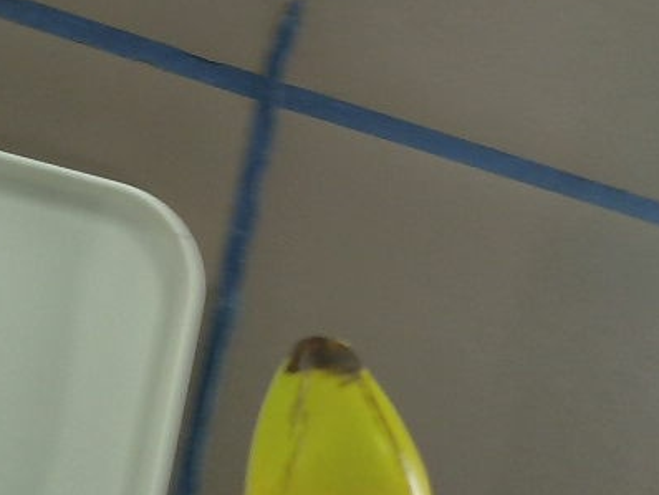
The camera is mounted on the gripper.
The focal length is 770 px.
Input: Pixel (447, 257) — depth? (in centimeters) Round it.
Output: 30
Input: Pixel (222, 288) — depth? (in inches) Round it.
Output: 11
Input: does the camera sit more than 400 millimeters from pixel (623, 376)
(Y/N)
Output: N
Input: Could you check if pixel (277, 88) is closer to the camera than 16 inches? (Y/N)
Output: Y
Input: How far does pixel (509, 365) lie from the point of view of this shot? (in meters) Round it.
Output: 0.30
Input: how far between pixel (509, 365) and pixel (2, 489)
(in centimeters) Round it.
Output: 19
